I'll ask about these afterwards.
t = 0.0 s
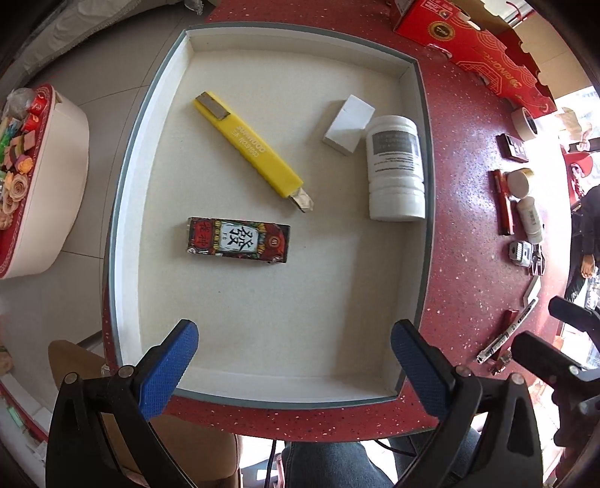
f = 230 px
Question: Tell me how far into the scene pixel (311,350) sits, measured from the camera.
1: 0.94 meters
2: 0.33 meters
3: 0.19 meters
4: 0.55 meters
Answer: 3

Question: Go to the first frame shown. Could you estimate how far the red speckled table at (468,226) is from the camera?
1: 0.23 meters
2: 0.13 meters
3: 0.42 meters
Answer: 1

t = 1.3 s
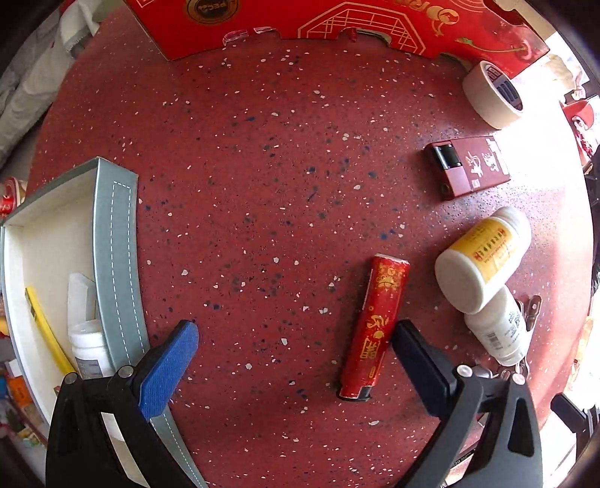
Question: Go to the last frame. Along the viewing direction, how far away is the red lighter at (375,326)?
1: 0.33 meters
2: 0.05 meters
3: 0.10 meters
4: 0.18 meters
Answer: 3

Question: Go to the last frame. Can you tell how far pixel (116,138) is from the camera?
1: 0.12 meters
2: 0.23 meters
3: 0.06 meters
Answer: 1

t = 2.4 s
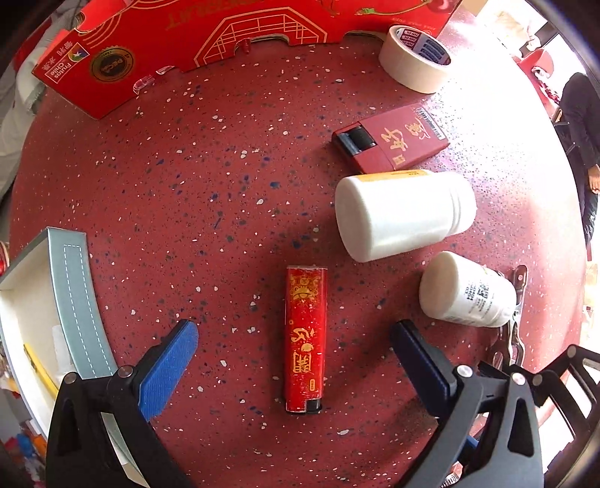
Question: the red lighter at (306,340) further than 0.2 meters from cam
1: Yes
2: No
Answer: 2

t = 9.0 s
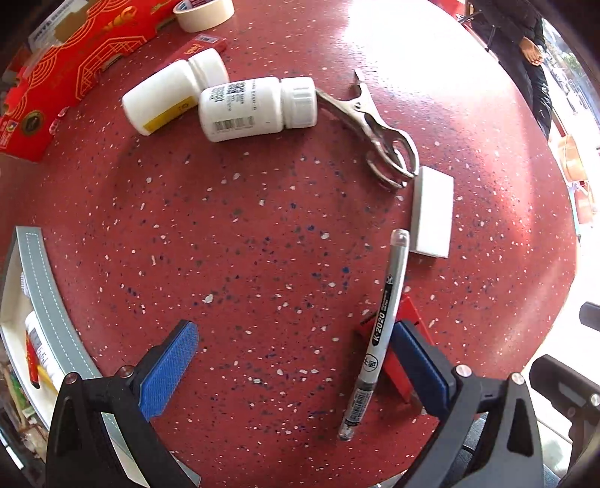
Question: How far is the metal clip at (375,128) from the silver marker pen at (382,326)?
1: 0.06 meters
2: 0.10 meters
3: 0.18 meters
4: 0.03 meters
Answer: 2

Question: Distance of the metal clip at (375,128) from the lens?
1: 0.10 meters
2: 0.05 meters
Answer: 1

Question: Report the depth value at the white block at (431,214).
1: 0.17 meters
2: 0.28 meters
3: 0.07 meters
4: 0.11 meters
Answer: 4

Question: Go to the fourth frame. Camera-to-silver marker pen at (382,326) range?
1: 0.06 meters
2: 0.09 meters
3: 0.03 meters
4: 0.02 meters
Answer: 2

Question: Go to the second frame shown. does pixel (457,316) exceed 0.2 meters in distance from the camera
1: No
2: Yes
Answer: 1

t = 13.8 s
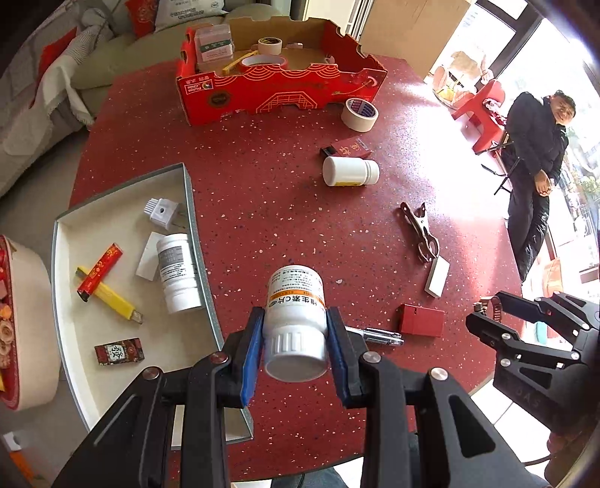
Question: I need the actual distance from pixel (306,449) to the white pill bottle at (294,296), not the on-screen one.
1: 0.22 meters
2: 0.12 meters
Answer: 1

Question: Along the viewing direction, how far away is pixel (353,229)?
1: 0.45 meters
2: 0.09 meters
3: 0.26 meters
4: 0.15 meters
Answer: 3

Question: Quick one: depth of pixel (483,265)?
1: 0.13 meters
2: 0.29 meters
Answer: 2

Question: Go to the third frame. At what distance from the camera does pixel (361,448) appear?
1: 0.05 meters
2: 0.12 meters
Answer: 2

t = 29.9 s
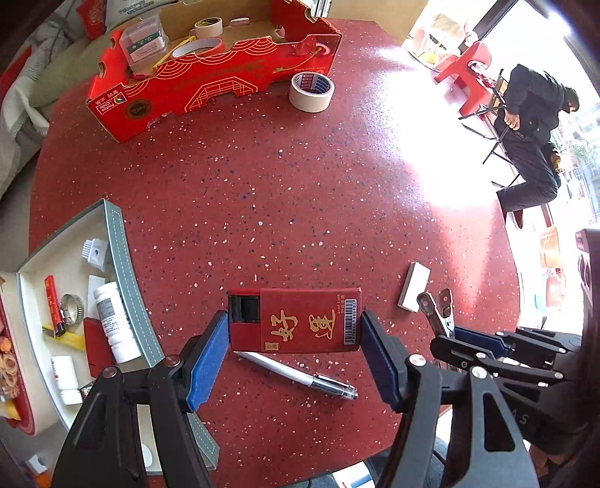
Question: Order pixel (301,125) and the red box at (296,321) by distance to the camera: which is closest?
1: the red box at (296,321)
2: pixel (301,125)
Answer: 1

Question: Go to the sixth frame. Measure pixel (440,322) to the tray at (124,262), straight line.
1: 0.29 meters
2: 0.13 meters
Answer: 1

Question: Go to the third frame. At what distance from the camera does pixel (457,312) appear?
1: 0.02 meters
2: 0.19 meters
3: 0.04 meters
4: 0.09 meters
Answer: 4

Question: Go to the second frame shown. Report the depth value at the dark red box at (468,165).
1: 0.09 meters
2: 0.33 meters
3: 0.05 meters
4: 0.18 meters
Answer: 1

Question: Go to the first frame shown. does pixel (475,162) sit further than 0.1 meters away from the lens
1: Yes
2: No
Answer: 1

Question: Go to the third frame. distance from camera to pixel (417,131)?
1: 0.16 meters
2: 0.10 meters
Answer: 2

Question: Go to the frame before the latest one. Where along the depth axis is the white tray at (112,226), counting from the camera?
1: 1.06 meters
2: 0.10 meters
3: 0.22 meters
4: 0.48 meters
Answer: 3

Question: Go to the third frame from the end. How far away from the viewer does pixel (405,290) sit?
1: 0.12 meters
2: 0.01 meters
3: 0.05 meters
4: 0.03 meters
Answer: 1

